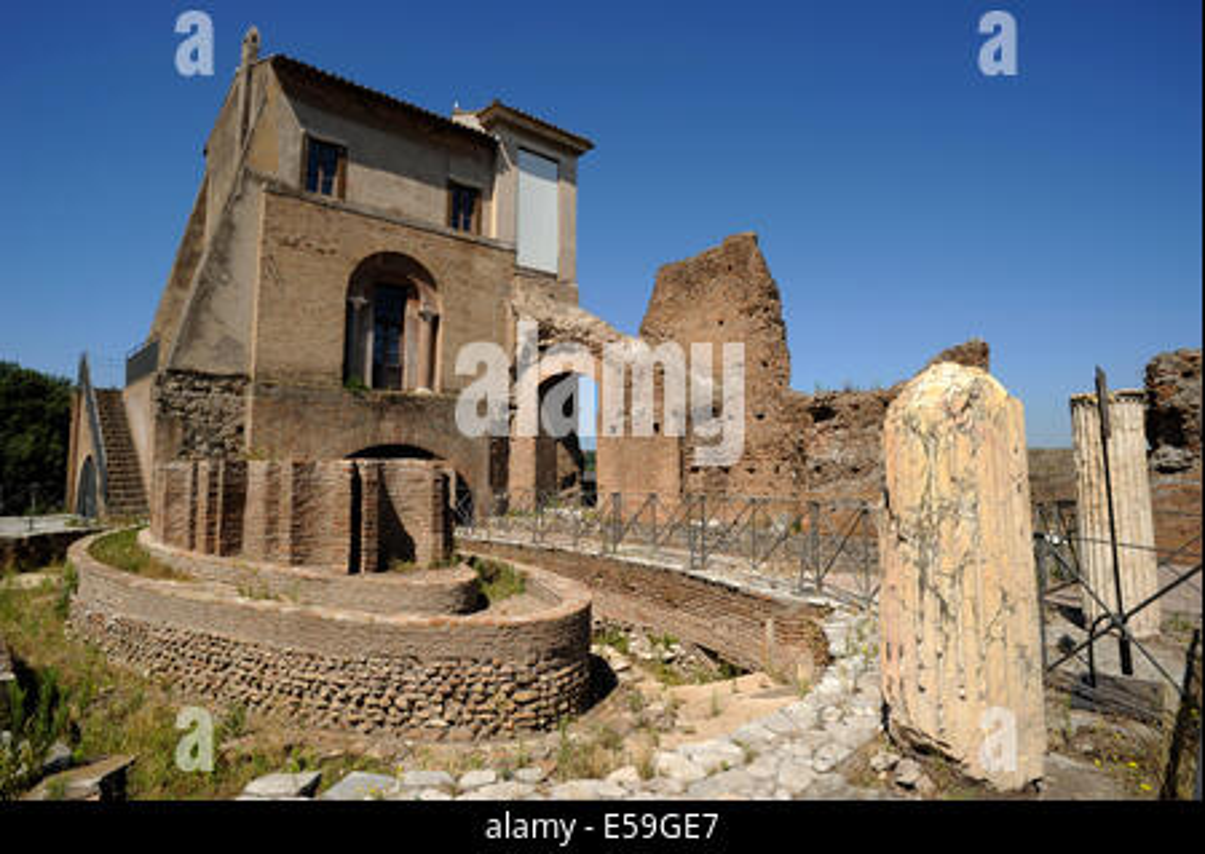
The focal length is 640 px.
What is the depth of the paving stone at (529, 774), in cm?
379.0
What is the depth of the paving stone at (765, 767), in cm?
352.7
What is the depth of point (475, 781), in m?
3.738
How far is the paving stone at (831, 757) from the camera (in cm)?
356.8
